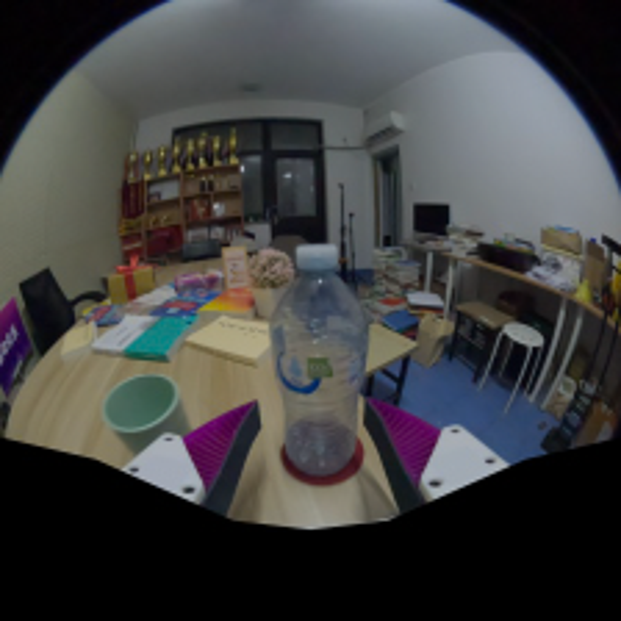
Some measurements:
For the spot at column 231, row 206 versus the spot at column 242, row 500, closer to the camera is the spot at column 242, row 500.
The range from the camera to the spot at column 223, row 309 is 62 centimetres.
In camera coordinates, the spot at column 414, row 242 has a depth of 253 centimetres.
The direct distance between the spot at column 458, row 151 and the spot at column 237, row 503 works out to 278 centimetres.
